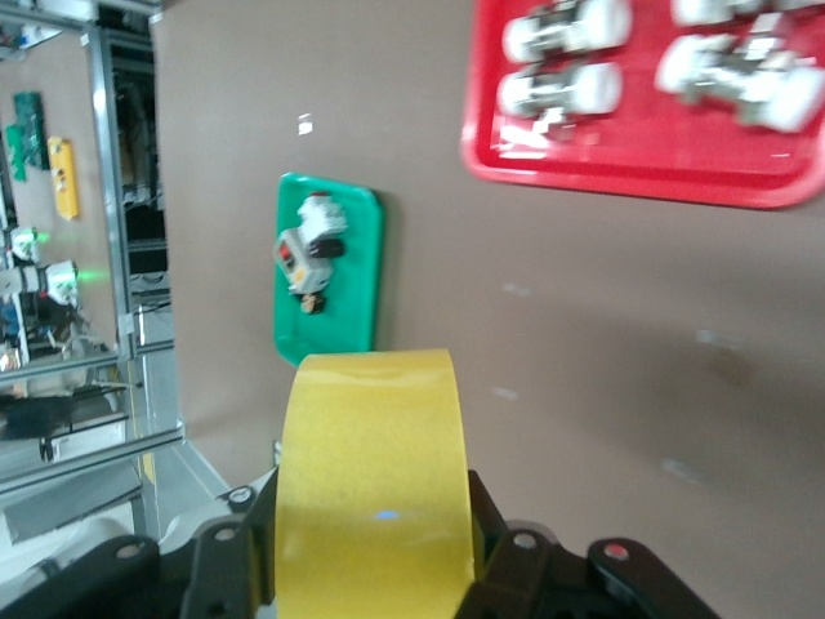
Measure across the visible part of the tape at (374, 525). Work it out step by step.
Physical size ≈ 4.8 cm
Edges: (279, 484), (467, 484)
Size in pixels = 467 - 279 = 188 px
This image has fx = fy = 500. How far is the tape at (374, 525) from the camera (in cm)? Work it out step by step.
Distance from the camera = focal length · physical size / size in pixels = 500 · 4.8 / 188 = 12.8 cm
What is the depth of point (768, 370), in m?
0.402
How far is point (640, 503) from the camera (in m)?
0.499
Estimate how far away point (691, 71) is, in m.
0.368
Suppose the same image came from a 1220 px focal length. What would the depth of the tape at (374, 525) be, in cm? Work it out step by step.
Distance from the camera = focal length · physical size / size in pixels = 1220 · 4.8 / 188 = 31.1 cm
